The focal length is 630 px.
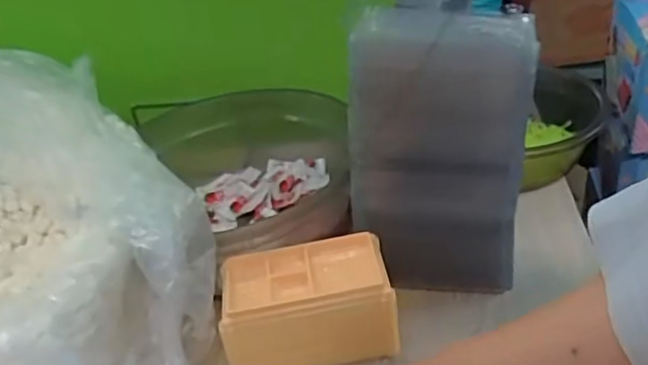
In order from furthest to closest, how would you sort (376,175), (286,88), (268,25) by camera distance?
(286,88) → (268,25) → (376,175)

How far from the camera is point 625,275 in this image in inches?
10.88

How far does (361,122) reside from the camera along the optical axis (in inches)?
20.28

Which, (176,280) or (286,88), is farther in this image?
(286,88)

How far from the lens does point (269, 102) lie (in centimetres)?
78.1

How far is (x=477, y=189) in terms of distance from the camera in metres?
0.52

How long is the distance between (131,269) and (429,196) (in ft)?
0.83

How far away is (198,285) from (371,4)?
28.3 cm

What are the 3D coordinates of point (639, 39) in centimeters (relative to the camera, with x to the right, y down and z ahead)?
(36.4, -16.4, 71.2)

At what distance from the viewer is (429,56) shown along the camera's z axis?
0.50 m

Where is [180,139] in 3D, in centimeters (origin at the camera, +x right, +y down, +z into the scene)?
(-18.4, -5.5, 81.6)

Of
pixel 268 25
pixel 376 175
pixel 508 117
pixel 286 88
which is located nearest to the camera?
pixel 508 117

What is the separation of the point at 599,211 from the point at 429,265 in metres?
0.28

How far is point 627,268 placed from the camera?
0.903 feet

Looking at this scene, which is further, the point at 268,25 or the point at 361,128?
the point at 268,25

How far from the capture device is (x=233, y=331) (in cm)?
50.0

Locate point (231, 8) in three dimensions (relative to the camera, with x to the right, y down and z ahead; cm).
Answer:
(-8.6, -16.3, 59.6)

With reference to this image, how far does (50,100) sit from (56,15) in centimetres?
10.9

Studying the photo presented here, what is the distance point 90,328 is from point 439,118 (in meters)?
0.31

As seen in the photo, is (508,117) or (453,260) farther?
(453,260)

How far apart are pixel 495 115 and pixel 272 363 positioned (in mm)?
272

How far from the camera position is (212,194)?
0.77 m

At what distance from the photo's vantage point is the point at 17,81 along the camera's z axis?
2.189 ft
